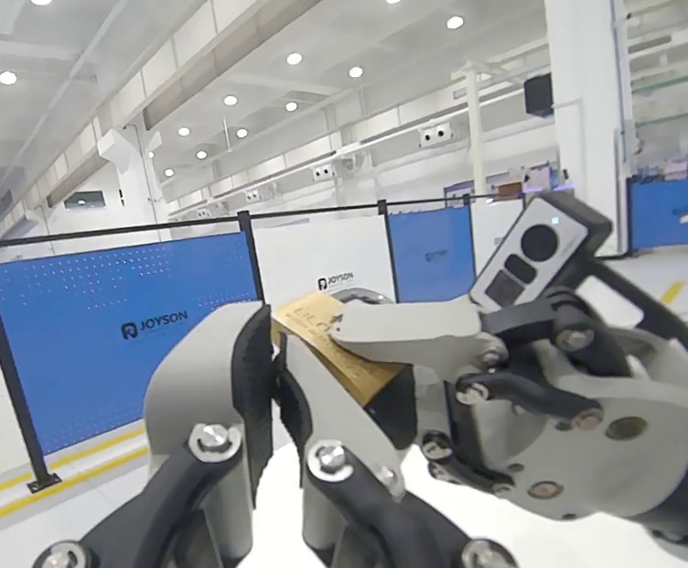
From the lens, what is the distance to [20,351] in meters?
1.771

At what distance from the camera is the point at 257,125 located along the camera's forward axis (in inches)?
309.73

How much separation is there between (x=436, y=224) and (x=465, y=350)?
4242mm

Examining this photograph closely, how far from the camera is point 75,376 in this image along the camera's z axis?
76.12 inches

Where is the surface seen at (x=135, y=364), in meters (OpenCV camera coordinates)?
(-1.090, 0.411, 2.156)

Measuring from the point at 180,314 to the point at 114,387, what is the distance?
53.0cm

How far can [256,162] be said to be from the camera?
8050 millimetres

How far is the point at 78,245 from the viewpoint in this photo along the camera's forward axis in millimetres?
2023

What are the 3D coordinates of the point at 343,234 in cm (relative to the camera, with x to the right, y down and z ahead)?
(-1.0, -36.3, 340.2)

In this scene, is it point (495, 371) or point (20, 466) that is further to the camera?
point (20, 466)

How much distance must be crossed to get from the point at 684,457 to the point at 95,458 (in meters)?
2.364

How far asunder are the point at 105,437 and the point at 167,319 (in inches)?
27.47

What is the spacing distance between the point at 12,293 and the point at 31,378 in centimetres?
39.4

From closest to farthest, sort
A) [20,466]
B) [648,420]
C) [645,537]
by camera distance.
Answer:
[648,420] → [645,537] → [20,466]

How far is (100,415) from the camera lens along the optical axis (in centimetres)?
200.4

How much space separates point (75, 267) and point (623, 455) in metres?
2.285

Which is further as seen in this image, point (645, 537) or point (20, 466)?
point (20, 466)

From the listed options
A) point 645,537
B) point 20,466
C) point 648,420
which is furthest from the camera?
point 20,466

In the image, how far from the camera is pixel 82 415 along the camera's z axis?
6.372 ft

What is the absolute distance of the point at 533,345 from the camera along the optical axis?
0.624 feet

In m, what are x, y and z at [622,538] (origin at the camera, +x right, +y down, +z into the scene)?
(0.266, 0.238, 0.404)

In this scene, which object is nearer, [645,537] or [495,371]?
[495,371]

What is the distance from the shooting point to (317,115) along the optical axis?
764.9 centimetres
